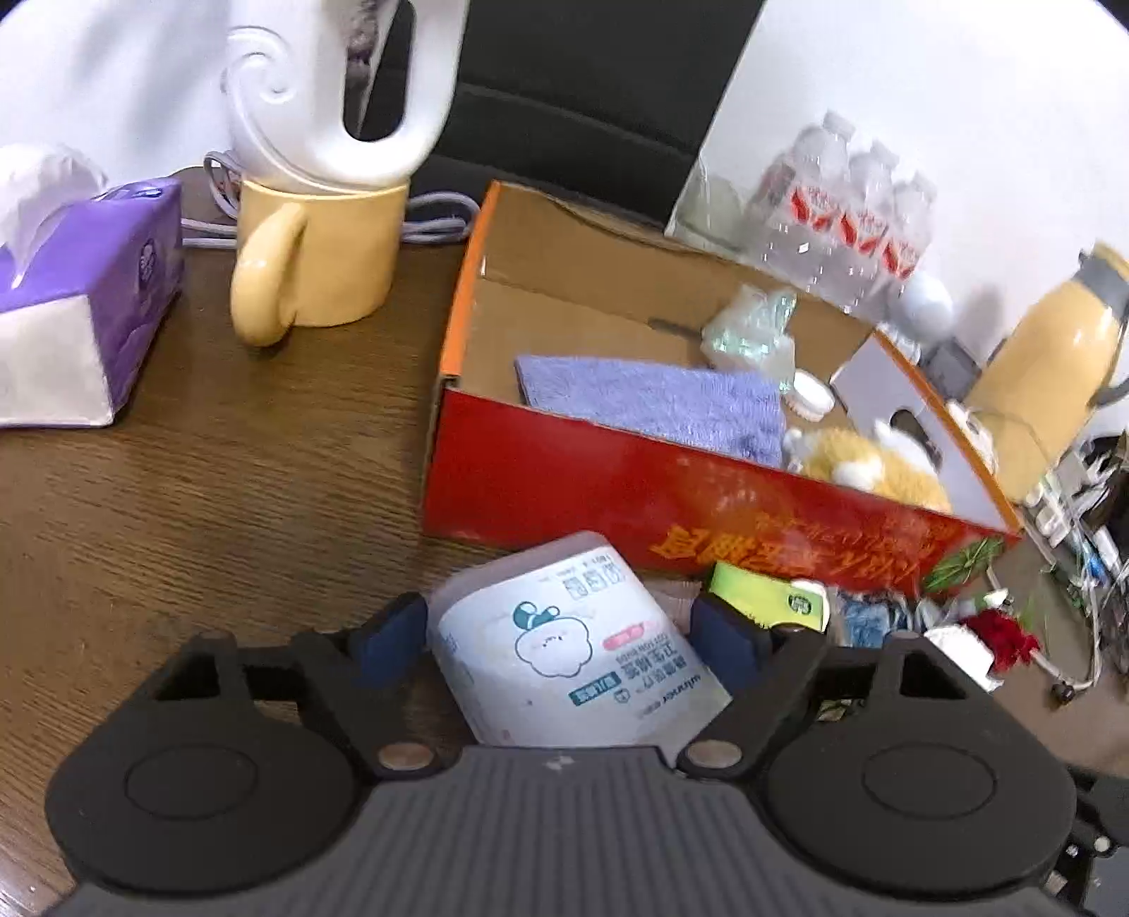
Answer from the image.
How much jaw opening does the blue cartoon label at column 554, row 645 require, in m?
~0.018 metres.
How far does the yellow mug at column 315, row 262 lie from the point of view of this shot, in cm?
~22.8 centimetres.
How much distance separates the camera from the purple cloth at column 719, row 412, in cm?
~26.6 centimetres.
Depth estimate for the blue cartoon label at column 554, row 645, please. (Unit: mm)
~122 millimetres.
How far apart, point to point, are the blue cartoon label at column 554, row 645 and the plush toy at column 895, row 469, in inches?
~8.7 inches.
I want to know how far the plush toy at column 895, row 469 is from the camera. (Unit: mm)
~242 millimetres.
